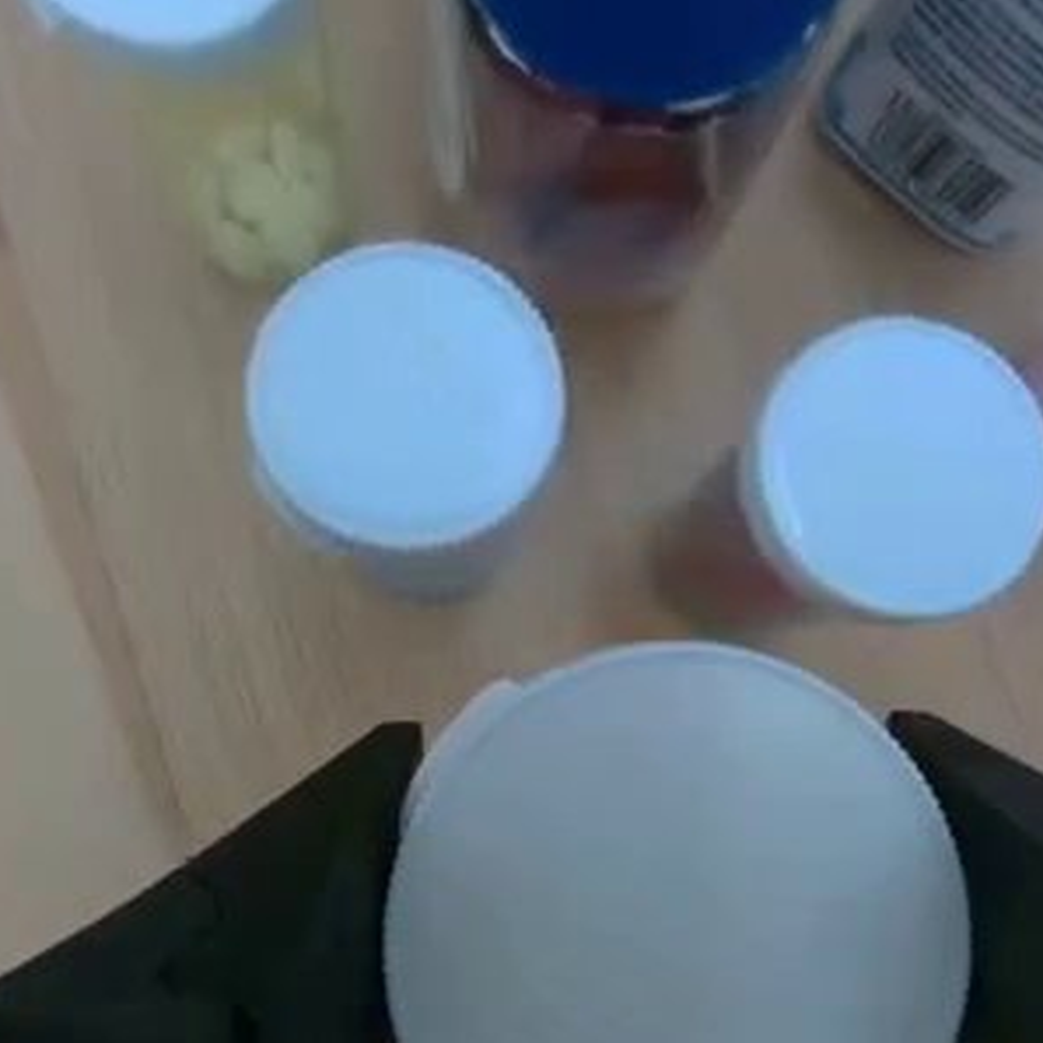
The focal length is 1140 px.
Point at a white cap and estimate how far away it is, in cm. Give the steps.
Pixel: (897, 481)
Opposite edges: (899, 320), (899, 617)
Span in pixels = 617 − 320 = 297 px
Physical span ≈ 2.5 cm
Distance from the camera = focal length × physical span ÷ span in pixels = 1140 × 2.5 ÷ 297 = 9.6 cm
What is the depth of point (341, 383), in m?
0.09
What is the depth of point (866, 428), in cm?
9.6
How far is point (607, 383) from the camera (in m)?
0.16
